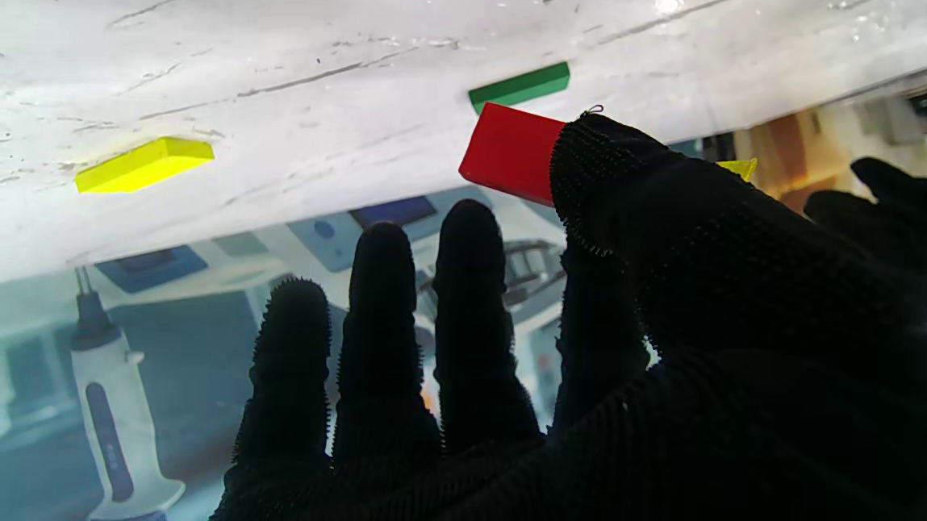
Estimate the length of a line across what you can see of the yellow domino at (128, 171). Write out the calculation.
Physical span ~ 5.0 cm
Endpoints: (78, 192), (206, 141)
Apparent span = sqrt((206 - 78)**2 + (192 - 141)**2) = 138 px
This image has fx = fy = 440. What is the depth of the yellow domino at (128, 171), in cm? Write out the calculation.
Depth = focal length * physical span / apparent span = 440 * 5.0 / 138 = 15.9 cm
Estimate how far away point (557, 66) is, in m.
0.18
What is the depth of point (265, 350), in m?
0.12
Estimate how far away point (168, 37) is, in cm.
9.4
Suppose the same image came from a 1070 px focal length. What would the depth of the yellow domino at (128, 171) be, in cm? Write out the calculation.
Depth = focal length * physical span / apparent span = 1070 * 5.0 / 138 = 38.8 cm
